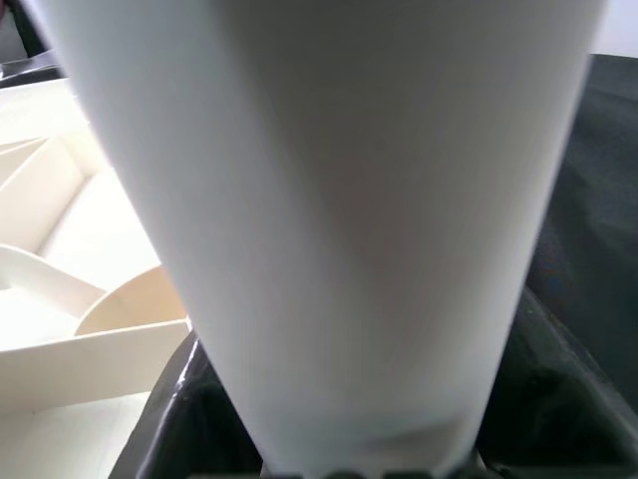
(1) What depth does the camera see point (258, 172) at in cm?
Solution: 4.7 cm
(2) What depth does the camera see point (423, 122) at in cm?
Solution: 4.4 cm
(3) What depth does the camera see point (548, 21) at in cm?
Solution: 4.0 cm
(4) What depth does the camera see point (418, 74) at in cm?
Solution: 4.2 cm
